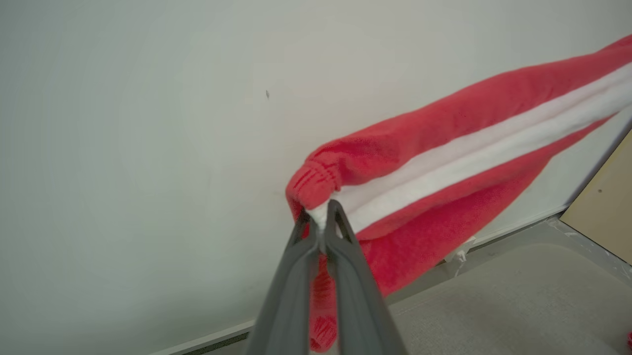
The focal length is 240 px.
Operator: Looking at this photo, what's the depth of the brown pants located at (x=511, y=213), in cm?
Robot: Not found
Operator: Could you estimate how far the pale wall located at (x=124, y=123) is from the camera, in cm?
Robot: 20.6
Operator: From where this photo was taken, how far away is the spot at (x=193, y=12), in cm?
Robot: 18.2
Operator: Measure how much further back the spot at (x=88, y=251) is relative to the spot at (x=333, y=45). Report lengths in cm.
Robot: 4.9
